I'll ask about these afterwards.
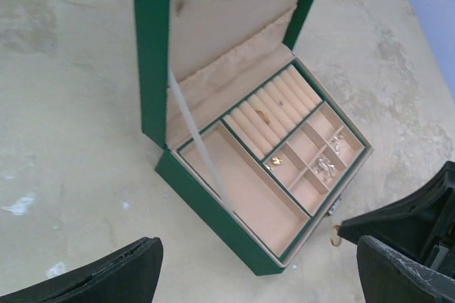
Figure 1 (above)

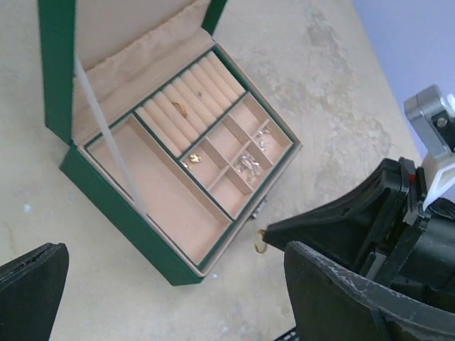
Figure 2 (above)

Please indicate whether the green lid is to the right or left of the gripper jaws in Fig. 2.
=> left
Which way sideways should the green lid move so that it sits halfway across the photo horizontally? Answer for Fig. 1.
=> right
